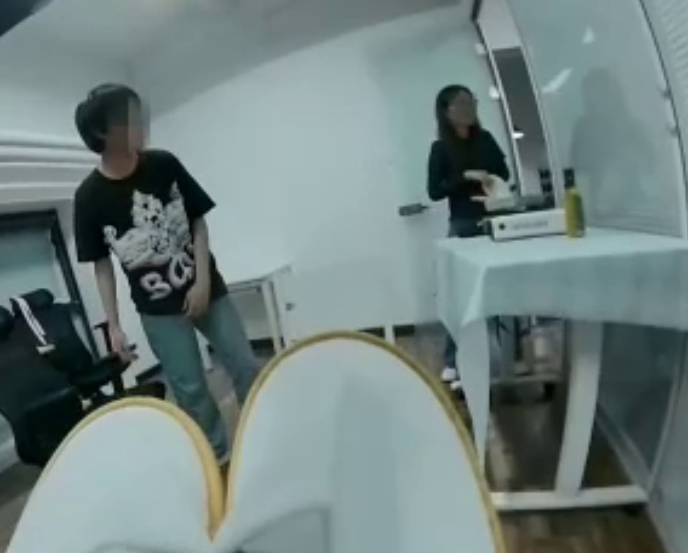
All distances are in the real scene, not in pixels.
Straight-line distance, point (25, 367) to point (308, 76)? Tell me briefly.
About 2.96 meters.

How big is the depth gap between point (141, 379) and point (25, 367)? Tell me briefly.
Close to 1.77 meters.

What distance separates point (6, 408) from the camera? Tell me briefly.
About 0.89 meters.

